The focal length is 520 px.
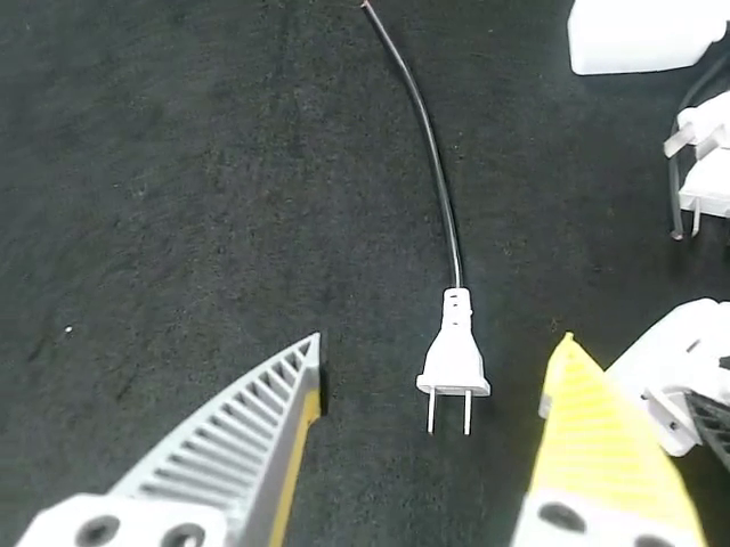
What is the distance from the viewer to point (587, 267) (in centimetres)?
19.6

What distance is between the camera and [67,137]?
23.0 centimetres

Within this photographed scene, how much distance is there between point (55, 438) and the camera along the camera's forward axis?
0.638 ft

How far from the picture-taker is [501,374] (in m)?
0.188

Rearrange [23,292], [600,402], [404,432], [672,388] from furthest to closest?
1. [23,292]
2. [404,432]
3. [672,388]
4. [600,402]

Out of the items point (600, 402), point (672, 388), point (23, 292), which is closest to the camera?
point (600, 402)

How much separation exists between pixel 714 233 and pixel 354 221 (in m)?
0.136

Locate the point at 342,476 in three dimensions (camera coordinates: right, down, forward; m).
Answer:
(-0.004, 0.073, 0.183)

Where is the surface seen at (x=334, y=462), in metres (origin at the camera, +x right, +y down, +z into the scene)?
(-0.006, 0.069, 0.184)

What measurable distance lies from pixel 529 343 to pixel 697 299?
6.3 cm

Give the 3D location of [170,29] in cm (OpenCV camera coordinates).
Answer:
(-8.5, -11.1, 24.2)

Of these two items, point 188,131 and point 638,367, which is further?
point 188,131

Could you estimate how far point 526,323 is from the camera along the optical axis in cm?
19.2

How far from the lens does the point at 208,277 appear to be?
0.207m

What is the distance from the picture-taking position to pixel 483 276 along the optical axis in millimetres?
198

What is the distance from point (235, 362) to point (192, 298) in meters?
0.032

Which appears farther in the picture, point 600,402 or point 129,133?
point 129,133

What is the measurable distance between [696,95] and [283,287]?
0.185m

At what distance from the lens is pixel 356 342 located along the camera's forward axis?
0.195m

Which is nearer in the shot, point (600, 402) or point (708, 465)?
point (600, 402)

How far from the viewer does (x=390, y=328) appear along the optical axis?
0.196 meters

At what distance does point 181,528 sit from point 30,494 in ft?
0.521

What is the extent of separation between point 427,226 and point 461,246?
0.62 inches
